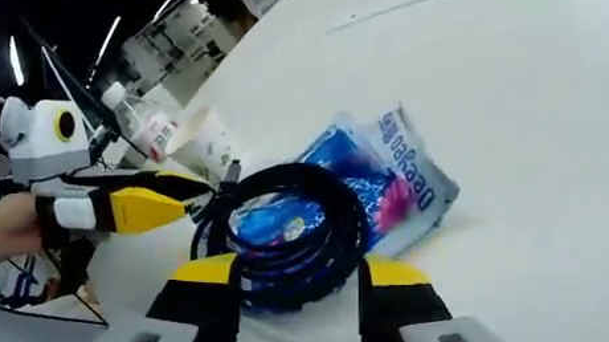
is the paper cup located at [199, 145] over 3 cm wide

Yep

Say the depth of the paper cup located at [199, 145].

Roughly 0.267 m

